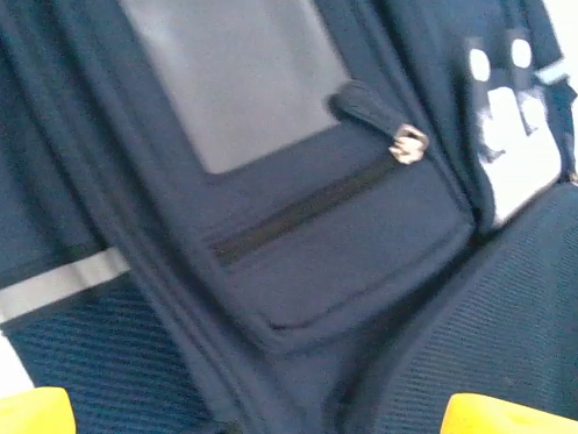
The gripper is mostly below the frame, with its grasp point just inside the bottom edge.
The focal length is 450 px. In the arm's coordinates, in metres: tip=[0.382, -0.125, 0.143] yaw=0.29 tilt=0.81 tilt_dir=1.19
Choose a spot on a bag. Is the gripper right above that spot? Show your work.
Bag: pixel (349, 299)
Going straight down, the gripper lands at: (133, 372)
Error right in the picture ≈ 0.070 m
Error up in the picture ≈ 0.028 m
Picture right, in the arm's axes = (cos(yaw), sin(yaw)) = (cos(0.29), sin(0.29)) = (0.958, 0.286)
Picture up, in the arm's axes = (-sin(yaw), cos(yaw)) = (-0.286, 0.958)
Move = error right × picture right + error up × picture up = 0.070 × (0.958, 0.286) + 0.028 × (-0.286, 0.958) = (0.059, 0.047) m
Target = tip + move = (0.382, -0.125) + (0.059, 0.047) = (0.441, -0.078) m
Distance to move = √(0.059² + 0.047²) = 0.075 m
Lined up (within 0.02 m)? 0.075 ≥ 0.02, so no
